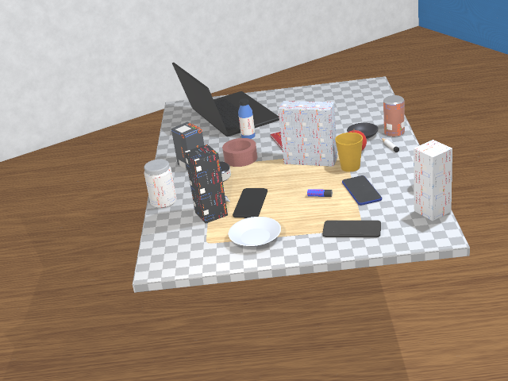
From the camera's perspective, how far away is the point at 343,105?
8.907 feet

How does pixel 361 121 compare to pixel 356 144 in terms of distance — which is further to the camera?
pixel 361 121

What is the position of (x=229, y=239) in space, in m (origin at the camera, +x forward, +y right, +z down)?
(2.049, -0.065, 0.132)

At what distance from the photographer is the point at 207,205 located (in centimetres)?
210.8

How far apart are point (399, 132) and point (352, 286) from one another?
90.2cm

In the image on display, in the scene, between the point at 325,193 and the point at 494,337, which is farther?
the point at 494,337

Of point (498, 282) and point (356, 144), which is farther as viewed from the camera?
point (498, 282)

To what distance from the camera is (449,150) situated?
1.944 m

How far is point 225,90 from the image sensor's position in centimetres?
513.8

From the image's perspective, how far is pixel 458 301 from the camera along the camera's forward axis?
2.980m

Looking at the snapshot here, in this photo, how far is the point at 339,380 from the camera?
8.800 ft

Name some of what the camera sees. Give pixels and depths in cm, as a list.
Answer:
- phone [352,228]: 201.0 cm
- battery [319,193]: 217.5 cm

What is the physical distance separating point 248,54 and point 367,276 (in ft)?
7.891

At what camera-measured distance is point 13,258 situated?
3.614 meters

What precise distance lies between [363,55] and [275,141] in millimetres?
3078

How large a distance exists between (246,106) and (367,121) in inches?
16.58

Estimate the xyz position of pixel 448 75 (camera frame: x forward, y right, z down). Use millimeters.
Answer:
(4919, 1260, -745)

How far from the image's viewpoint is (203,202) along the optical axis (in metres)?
2.099
